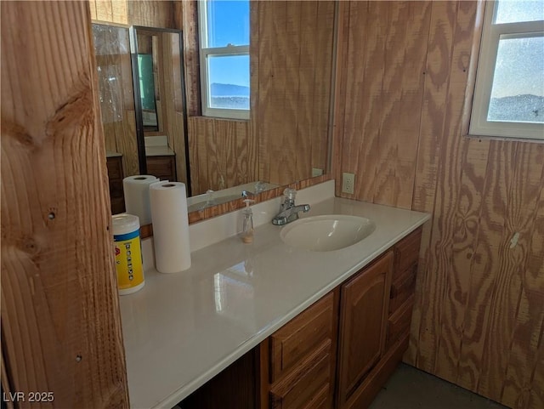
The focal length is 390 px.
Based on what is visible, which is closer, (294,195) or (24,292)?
(24,292)

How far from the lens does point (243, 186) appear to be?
5.38ft

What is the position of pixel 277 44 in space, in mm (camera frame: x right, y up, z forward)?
(25, 729, 1765)

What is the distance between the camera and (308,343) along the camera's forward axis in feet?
3.74

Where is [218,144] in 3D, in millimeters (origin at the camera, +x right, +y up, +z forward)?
(-215, 244, 1562)

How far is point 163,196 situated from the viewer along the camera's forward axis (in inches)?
44.8

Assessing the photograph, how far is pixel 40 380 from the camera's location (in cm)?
45

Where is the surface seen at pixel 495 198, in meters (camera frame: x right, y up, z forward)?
(0.95, 0.03, 1.64)

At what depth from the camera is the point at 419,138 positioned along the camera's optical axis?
1781mm

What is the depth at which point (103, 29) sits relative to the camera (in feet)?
3.56

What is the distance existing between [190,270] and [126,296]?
0.72ft

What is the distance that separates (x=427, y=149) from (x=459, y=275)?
0.61m

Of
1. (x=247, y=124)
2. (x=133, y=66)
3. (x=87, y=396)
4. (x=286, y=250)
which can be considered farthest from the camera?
(x=247, y=124)

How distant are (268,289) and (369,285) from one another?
1.60 feet

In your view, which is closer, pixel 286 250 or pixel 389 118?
pixel 286 250

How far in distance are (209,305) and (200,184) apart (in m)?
0.55

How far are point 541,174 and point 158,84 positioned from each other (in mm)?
1477

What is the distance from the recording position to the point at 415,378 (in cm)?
199

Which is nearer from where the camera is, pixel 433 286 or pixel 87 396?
pixel 87 396

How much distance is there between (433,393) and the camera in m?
1.90

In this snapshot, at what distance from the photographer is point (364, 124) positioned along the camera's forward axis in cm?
193

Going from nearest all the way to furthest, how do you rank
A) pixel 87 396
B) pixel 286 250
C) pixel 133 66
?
pixel 87 396 < pixel 133 66 < pixel 286 250

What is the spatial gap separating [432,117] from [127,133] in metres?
1.29
